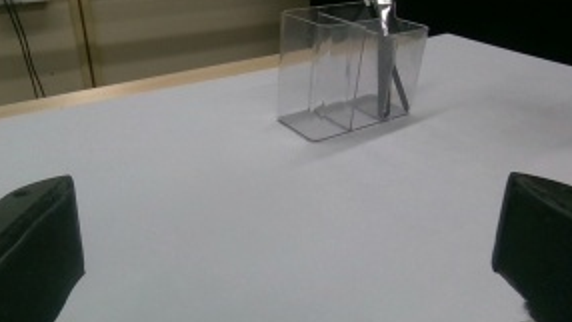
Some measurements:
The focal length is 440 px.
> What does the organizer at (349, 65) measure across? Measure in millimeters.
131 mm
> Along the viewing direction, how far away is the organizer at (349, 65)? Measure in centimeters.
35.3 cm
